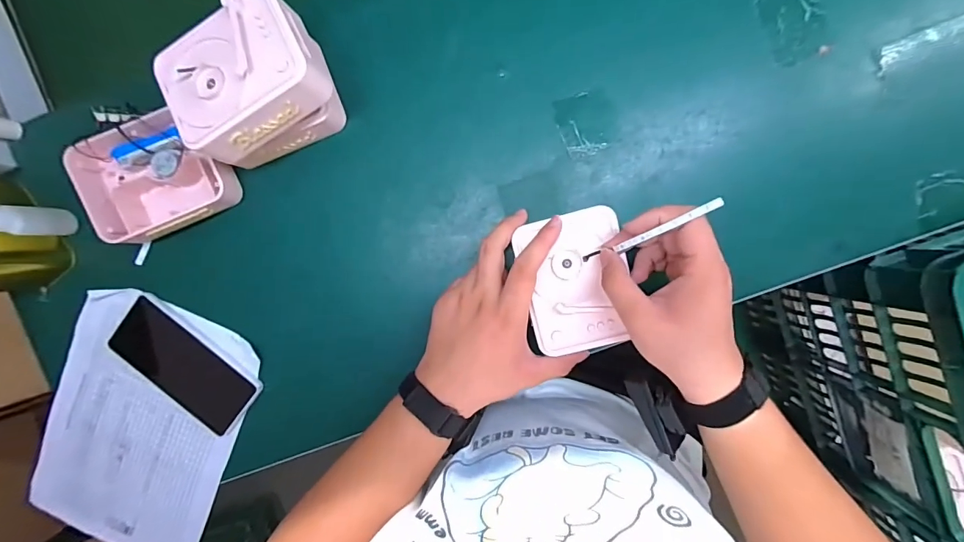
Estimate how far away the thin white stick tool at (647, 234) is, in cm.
34.6
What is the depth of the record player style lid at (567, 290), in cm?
38.8
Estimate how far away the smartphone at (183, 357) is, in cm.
46.1
